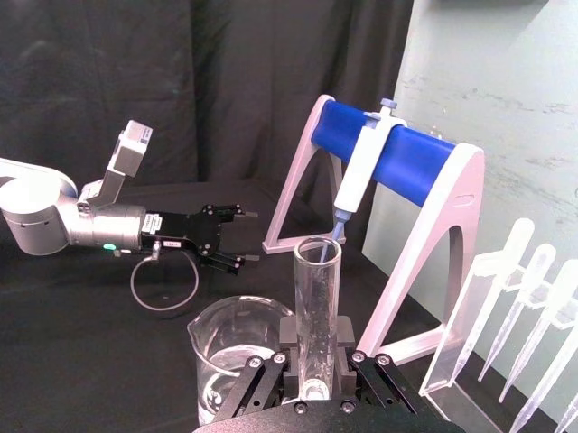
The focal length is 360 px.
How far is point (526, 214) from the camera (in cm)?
67.2
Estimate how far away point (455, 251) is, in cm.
39.5
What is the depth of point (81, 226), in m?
0.414
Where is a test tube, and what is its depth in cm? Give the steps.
Location: (316, 274)
Endpoints: (296, 318), (336, 318)
Size in pixels = 336 - 296 = 40 px
Physical size ≈ 1.5 cm
Depth = focal length * physical size / size in pixels = 360 * 1.5 / 40 = 13.5 cm
